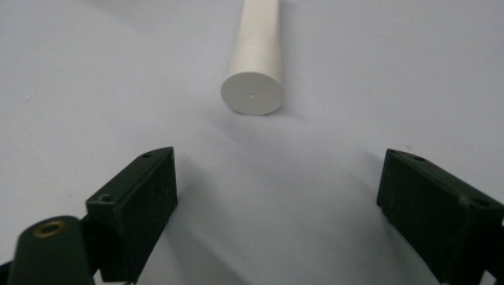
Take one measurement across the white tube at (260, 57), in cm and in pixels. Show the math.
True span ≈ 2.1 cm
Opposite edges: (232, 57), (281, 57)
Apparent span = 281 - 232 = 49 px
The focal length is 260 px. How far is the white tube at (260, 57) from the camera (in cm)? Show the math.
Distance = focal length * true span / apparent span = 260 * 2.1 / 49 = 11.1 cm
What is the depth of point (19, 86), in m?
0.13
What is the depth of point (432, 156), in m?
0.11
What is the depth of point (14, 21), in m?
0.15
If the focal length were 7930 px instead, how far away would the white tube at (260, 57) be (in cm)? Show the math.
Distance = focal length * true span / apparent span = 7930 * 2.1 / 49 = 339.9 cm
